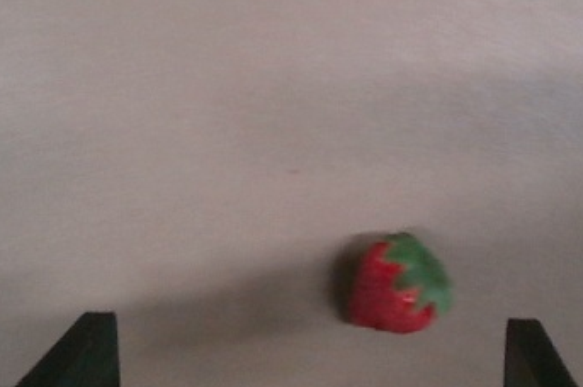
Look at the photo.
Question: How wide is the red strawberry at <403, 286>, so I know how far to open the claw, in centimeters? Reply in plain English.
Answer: From the image, the width of the red strawberry at <403, 286> is estimated at 3.2 cm.

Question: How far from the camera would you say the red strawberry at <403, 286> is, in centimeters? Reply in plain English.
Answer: The z-distance from the camera to the red strawberry at <403, 286> is 21.0 cm.

